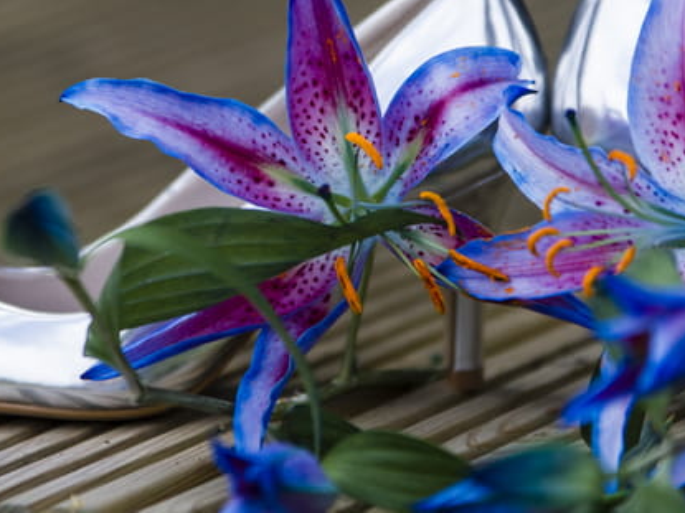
Prompt: please estimate depth for the blue and purple lily flower at (309, 164)
In cm, please. Digits only.
Response: 55.2

Prompt: How far do you reckon the green leaf at (228, 243) is from the silver high heel shoe at (35, 307), in cm? Digits only.
Response: 16.0

Prompt: Let me know the depth of the silver high heel shoe at (35, 307). In cm, please. Digits only.
Response: 67.2

Prompt: What is the depth value of the green leaf at (228, 243), in cm? Digits only.
Response: 52.5

Prompt: What is the distance between the camera and the spot at pixel (370, 200), in cm? Digits only.
Response: 55.2

Prompt: what is distance of the spotted lily petal at (324, 60) to the camera
In cm, please. Digits only.
Response: 55.0

